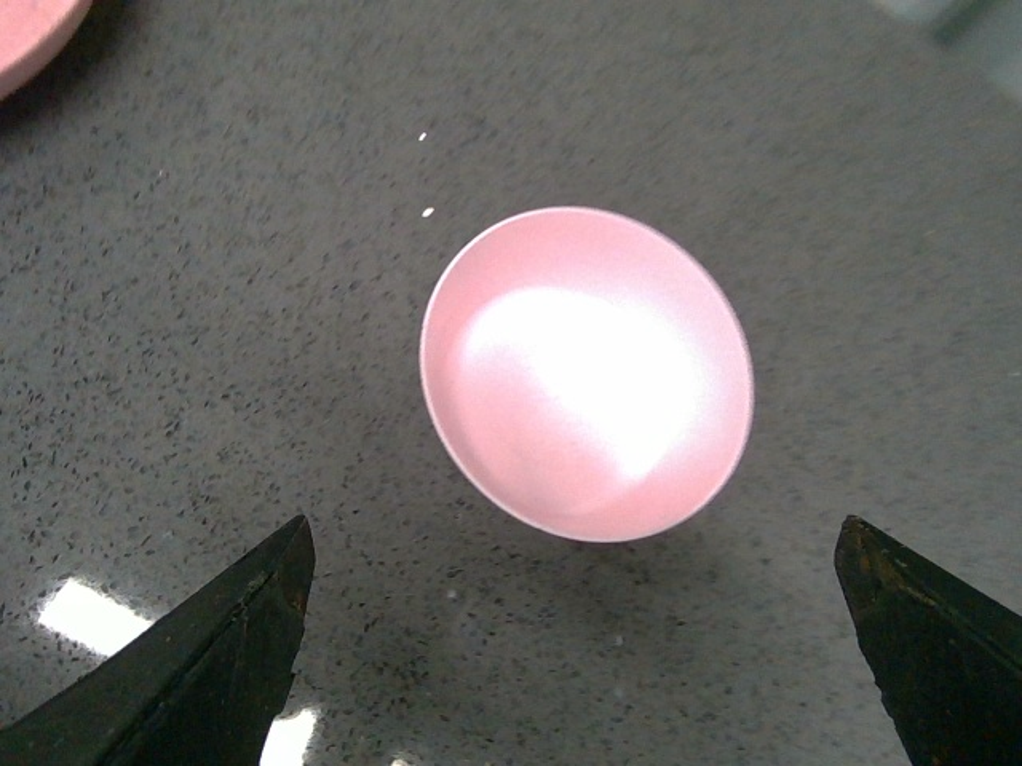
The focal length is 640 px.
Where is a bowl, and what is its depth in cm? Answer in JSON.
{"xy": [586, 366], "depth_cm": 26.4}
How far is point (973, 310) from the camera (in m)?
0.335
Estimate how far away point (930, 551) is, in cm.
27.9
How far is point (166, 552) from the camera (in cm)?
20.9
